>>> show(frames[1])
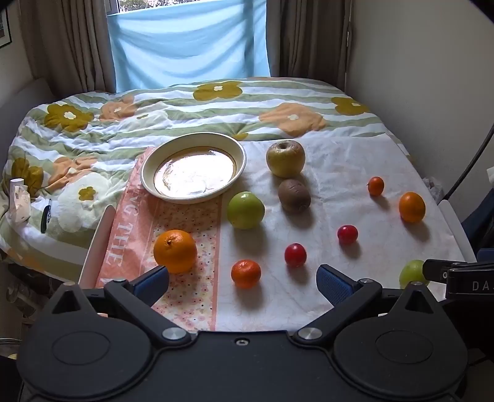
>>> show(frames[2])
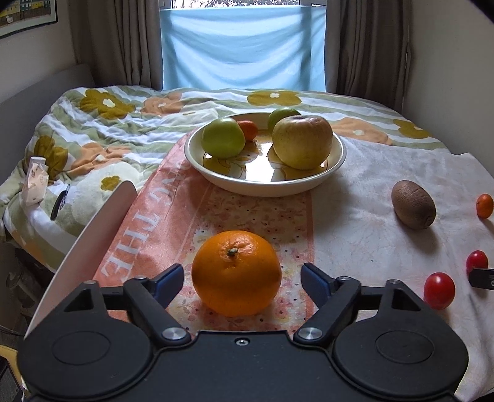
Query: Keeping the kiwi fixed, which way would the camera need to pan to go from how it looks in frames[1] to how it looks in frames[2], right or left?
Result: Left.
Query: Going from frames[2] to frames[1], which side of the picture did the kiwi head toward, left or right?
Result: Left.
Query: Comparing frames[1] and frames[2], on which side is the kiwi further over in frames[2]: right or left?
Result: Right.
